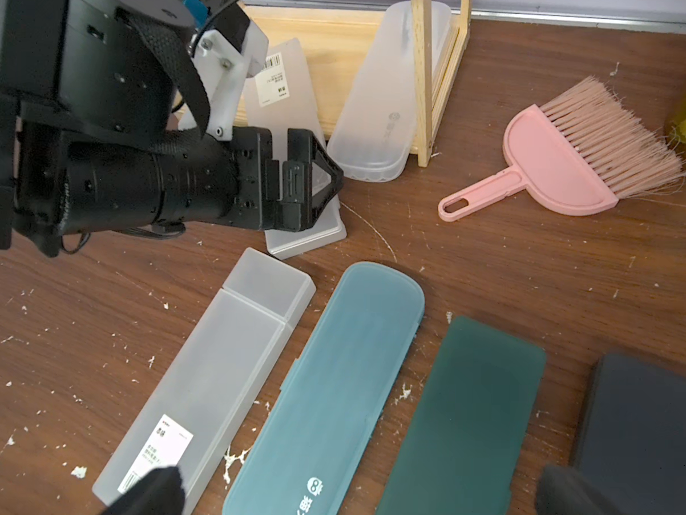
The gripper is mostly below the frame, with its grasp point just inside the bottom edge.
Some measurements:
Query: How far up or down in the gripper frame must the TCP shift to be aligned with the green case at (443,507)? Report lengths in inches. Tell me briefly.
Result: Move 5.8 in down.
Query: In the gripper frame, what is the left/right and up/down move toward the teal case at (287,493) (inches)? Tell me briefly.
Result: The gripper should go 1.7 in left and 6.4 in down.
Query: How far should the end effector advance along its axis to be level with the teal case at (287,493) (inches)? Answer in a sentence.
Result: Ignoring sideways offset, the teal case at (287,493) is ahead of the fingertips along the gripper's pointing direction by 4.5 in.
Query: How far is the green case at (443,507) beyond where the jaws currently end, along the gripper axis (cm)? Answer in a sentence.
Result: The green case at (443,507) lies ahead of the gripper tips, along the gripper axis, by 9.6 cm.
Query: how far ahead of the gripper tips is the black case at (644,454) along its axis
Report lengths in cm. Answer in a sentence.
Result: Counting only the direction the gripper points, the black case at (644,454) is ahead of the jaw tips by 10.3 cm.
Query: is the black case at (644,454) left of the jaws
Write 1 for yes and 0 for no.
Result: 0
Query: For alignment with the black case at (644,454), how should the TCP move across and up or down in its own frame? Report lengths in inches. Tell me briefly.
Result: The gripper should go 7.2 in right and 4.4 in down.
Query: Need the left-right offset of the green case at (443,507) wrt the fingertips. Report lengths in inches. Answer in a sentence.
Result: For the fingers to line up with the green case at (443,507), the hand should shift 2.4 in right.
